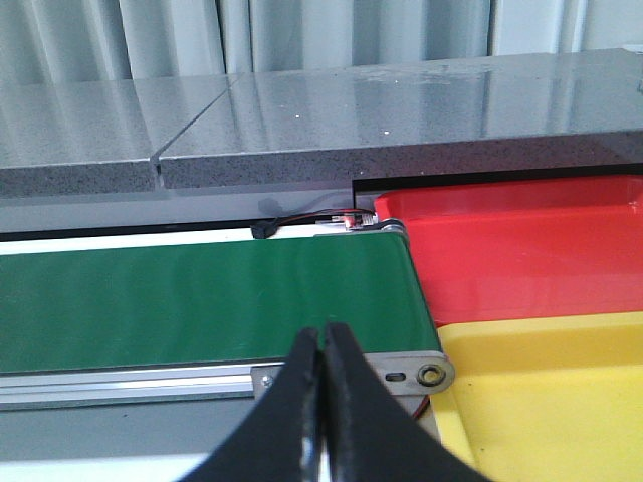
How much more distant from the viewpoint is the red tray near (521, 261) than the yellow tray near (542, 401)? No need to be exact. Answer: 0.16 m
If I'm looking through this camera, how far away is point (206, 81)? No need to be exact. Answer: 1.00 m
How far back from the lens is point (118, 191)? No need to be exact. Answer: 0.56 m
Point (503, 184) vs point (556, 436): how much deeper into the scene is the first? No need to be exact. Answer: 0.26 m
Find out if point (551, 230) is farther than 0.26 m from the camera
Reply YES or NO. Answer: YES
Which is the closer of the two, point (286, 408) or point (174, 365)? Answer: Point (286, 408)
